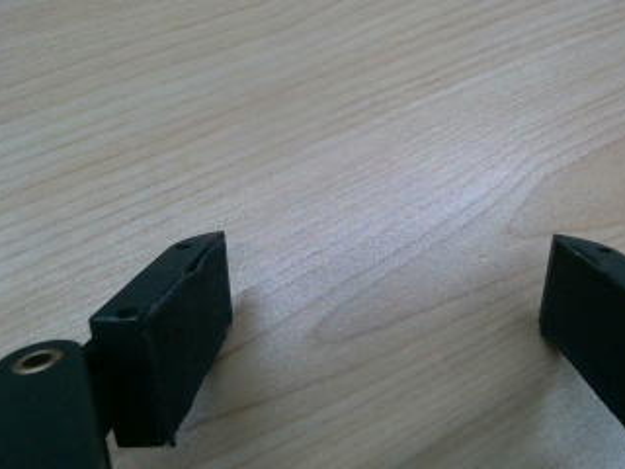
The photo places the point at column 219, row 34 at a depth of 16 cm.
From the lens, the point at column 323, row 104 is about 14 cm away.
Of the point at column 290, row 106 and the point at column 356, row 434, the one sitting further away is the point at column 290, row 106.
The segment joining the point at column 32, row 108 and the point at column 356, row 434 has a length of 14 cm.
